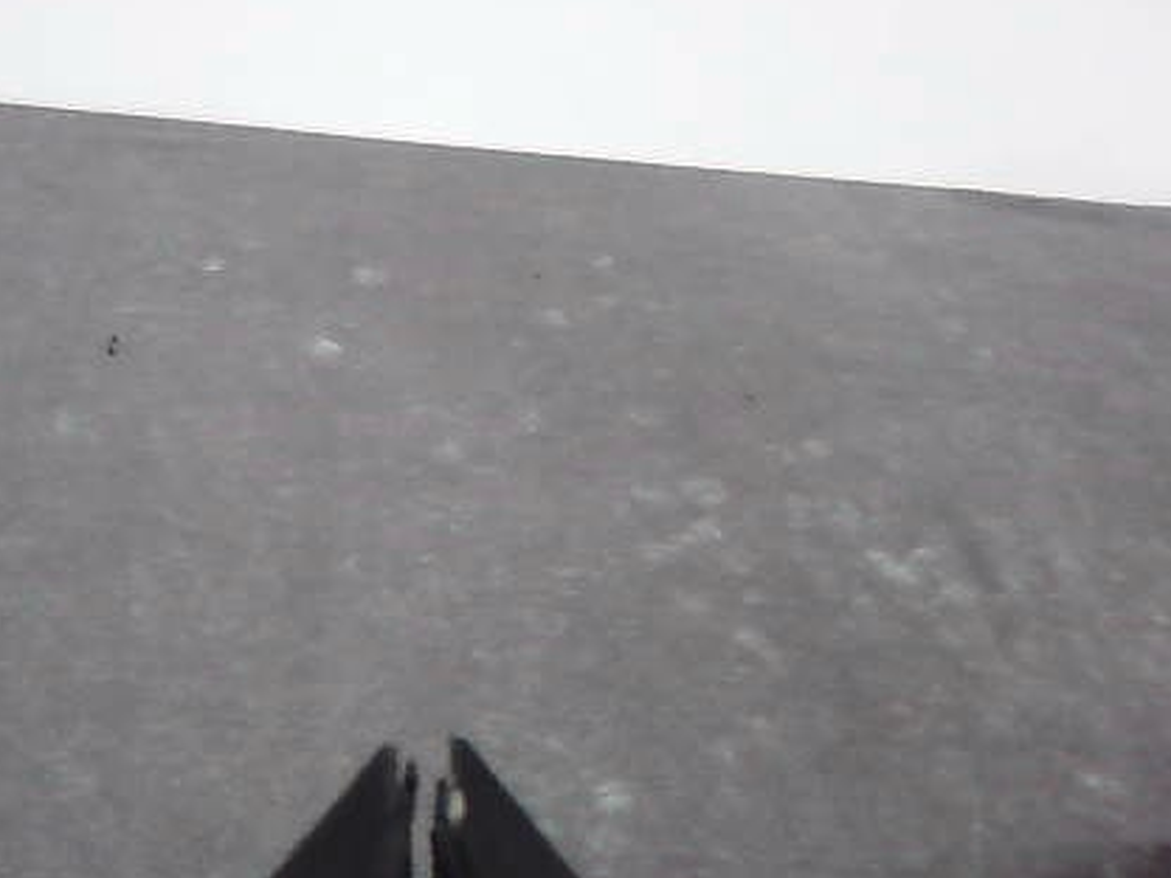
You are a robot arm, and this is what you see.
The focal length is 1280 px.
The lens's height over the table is 21 cm.
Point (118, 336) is 0 cm above the table.
